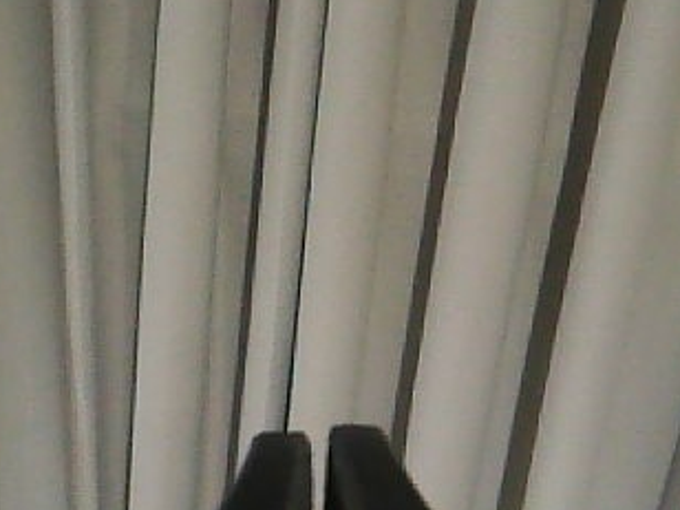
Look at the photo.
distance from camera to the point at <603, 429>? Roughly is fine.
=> 96 centimeters.
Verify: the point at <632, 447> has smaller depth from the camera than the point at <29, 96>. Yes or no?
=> No.
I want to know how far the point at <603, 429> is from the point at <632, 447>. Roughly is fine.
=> 4 centimeters.
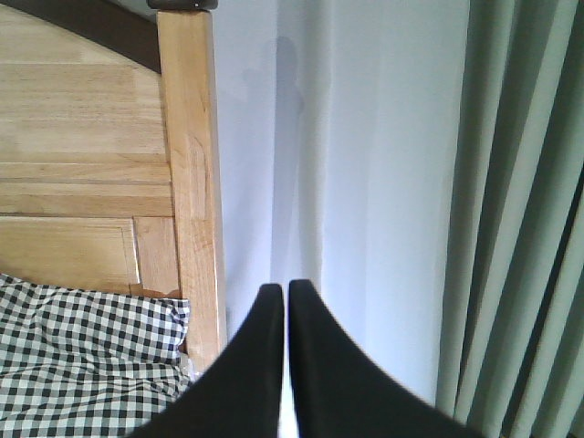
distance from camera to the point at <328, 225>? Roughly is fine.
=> 75 centimeters.
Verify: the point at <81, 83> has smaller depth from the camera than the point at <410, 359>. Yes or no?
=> Yes.
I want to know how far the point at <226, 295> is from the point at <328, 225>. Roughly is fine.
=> 24 centimeters.
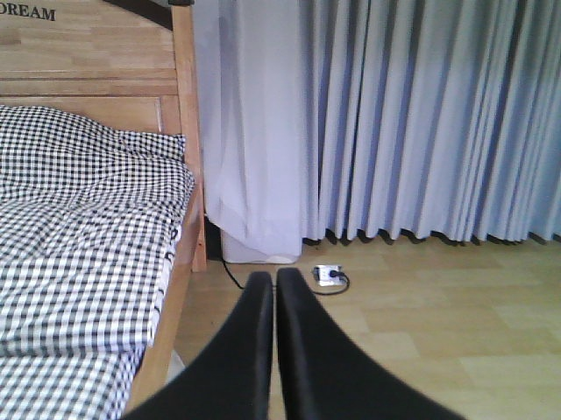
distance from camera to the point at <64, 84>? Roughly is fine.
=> 149 centimeters.
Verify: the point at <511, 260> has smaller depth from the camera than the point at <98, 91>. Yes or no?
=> No.
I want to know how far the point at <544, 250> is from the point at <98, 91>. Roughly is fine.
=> 202 centimeters.
